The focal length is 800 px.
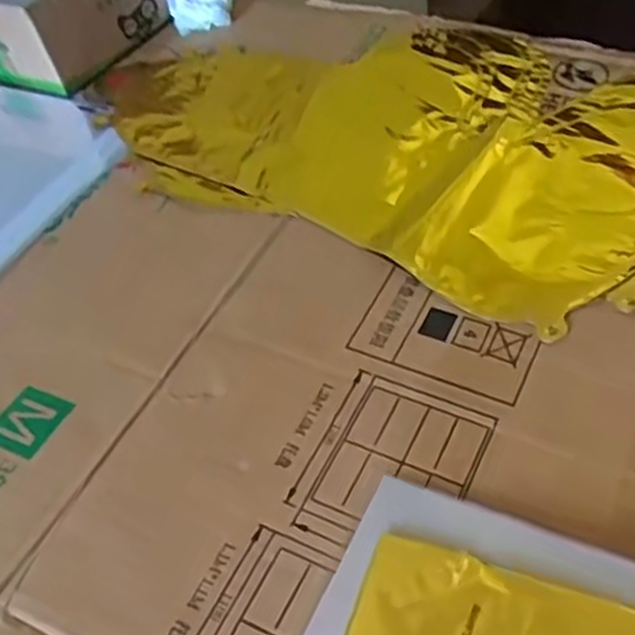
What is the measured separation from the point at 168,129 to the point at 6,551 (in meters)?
0.299

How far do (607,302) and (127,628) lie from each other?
0.886 ft

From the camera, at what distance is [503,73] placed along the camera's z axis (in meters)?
0.543

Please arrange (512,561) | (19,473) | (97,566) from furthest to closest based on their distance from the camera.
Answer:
(19,473) > (97,566) > (512,561)

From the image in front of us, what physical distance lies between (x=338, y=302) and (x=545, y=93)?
0.226m

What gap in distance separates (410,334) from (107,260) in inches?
7.41

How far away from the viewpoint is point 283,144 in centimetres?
51.9

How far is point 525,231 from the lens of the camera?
1.462ft

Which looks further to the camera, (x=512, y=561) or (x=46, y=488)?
(x=46, y=488)

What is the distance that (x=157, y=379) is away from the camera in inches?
16.20

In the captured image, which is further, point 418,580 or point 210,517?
point 210,517

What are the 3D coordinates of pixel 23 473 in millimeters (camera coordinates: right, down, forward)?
(-136, 72, 390)

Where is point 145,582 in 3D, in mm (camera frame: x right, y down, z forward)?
(-71, 110, 345)

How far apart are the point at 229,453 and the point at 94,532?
0.066 metres

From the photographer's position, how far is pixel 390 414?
0.379 m

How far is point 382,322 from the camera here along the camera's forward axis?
41.4 cm

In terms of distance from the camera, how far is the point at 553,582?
30.4 cm

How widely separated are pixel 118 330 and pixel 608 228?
0.904 ft

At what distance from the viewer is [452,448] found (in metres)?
0.364

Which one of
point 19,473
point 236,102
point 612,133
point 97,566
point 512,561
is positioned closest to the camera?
point 512,561

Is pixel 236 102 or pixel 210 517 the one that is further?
pixel 236 102

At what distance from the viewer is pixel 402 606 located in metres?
0.310

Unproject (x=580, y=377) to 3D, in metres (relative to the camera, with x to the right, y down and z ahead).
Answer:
(0.128, 0.029, 0.378)
